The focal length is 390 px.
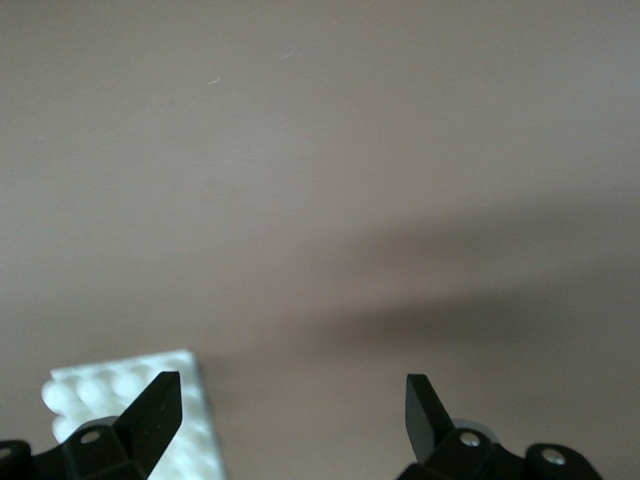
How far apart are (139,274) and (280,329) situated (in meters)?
0.125

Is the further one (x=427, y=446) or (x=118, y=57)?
(x=118, y=57)

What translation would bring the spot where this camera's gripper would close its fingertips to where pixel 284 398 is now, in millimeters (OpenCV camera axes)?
(-21, 70, 154)

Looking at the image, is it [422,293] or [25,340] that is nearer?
[422,293]

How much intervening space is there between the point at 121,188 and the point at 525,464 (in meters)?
0.318

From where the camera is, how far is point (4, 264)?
1.081 feet

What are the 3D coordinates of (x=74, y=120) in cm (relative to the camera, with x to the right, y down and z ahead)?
(-19.9, -9.7, 30.8)

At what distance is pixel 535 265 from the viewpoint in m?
0.285

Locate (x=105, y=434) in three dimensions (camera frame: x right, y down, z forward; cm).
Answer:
(-6.1, 5.4, 10.8)

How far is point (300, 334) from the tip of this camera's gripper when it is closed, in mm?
147

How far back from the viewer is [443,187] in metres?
0.285

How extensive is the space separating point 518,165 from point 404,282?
118 millimetres

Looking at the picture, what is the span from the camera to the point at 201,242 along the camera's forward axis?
30.9 centimetres

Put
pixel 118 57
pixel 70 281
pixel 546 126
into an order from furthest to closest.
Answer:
pixel 70 281, pixel 118 57, pixel 546 126

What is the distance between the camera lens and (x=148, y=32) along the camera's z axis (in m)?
0.293

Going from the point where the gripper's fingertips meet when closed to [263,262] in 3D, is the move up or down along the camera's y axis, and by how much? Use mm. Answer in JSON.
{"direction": "up", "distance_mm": 43}

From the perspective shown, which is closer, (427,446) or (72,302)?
(427,446)

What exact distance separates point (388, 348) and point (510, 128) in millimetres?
187

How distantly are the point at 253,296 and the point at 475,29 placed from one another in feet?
0.840

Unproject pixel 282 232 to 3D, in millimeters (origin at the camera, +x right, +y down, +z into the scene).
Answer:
(-31, -7, 302)

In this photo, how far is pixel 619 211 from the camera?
27.4cm

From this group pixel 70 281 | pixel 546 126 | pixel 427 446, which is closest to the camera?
pixel 427 446

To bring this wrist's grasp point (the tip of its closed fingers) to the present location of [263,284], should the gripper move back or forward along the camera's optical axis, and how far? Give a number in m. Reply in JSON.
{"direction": "forward", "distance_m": 0.144}

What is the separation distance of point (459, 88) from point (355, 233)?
0.421 feet

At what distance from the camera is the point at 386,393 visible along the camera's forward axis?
309 millimetres

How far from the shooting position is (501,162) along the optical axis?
0.914 ft

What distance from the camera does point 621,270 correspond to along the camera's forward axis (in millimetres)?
279
